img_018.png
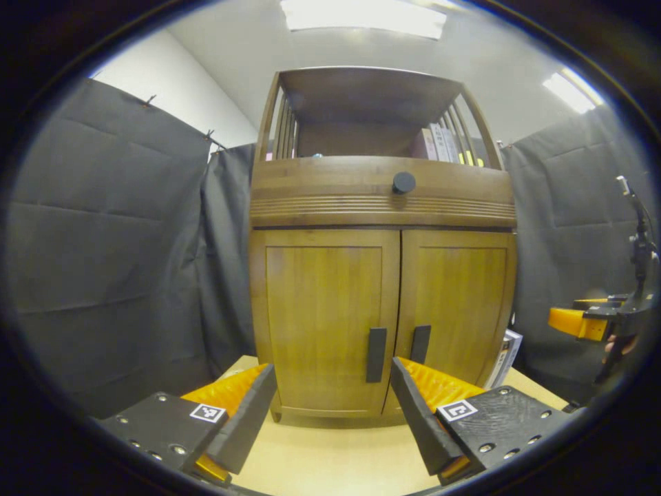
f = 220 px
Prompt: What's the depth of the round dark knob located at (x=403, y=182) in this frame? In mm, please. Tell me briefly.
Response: It's roughly 384 mm from the lens.

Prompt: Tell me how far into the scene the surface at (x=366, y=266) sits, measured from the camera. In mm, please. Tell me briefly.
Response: Estimated at 420 mm.

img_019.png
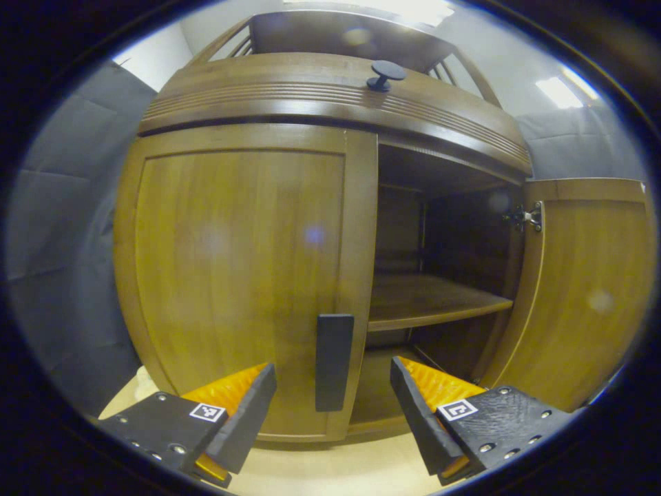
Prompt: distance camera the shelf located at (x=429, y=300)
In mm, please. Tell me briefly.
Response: I'd estimate 305 mm.

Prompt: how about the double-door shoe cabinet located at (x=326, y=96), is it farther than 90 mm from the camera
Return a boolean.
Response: true

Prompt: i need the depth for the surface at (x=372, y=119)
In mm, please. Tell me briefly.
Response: It's about 204 mm away.

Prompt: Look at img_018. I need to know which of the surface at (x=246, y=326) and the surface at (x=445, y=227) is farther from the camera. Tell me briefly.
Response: The surface at (x=246, y=326), by depth.

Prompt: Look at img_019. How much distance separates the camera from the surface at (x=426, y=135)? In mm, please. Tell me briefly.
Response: Approximately 219 mm.

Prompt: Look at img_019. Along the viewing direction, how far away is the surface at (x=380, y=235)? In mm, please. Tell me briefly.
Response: It's about 640 mm away.

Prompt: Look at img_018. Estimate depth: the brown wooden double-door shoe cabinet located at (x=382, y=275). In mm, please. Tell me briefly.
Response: 413 mm.

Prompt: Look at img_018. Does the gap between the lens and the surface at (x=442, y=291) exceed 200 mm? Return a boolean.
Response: true

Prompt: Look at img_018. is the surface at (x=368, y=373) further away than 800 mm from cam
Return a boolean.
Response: false

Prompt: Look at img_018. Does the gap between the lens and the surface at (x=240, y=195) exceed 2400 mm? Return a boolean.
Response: false

